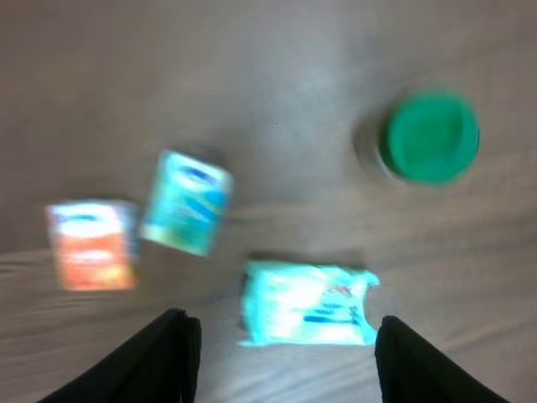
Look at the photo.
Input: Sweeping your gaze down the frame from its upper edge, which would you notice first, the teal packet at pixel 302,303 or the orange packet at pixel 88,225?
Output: The orange packet.
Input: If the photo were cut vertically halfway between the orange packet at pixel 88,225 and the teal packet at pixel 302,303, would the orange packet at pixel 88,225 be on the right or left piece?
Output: Left.
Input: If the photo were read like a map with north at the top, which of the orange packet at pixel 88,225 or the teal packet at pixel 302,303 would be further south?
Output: The teal packet.
